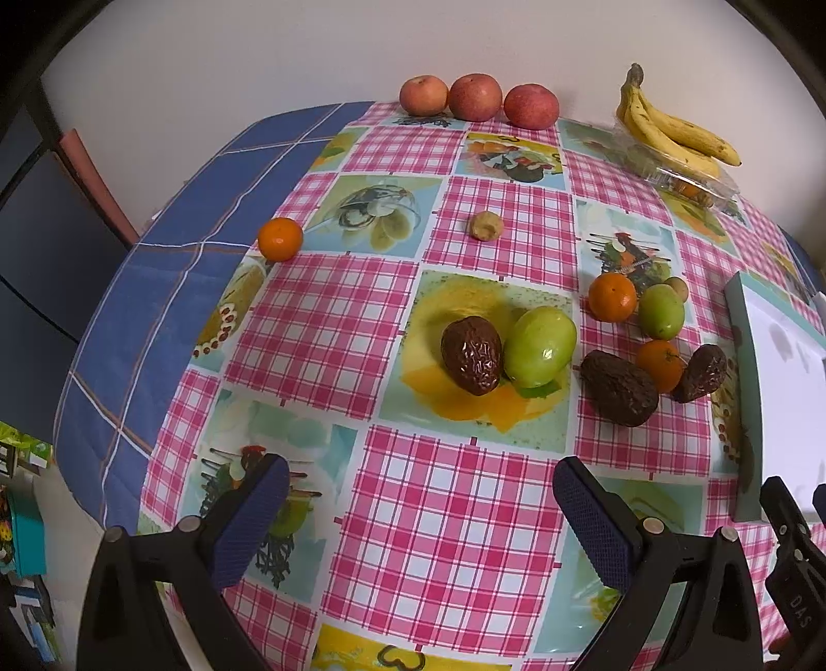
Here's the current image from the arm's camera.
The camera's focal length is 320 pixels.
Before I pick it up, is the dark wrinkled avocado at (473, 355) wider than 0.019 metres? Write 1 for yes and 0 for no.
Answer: 1
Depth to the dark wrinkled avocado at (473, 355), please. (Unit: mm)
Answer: About 169 millimetres.
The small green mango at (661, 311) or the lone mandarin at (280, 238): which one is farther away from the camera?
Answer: Looks like the lone mandarin.
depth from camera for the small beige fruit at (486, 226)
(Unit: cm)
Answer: 22.4 centimetres or so.
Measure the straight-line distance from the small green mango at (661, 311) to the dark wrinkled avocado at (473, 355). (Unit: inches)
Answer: I'd say 5.4 inches.
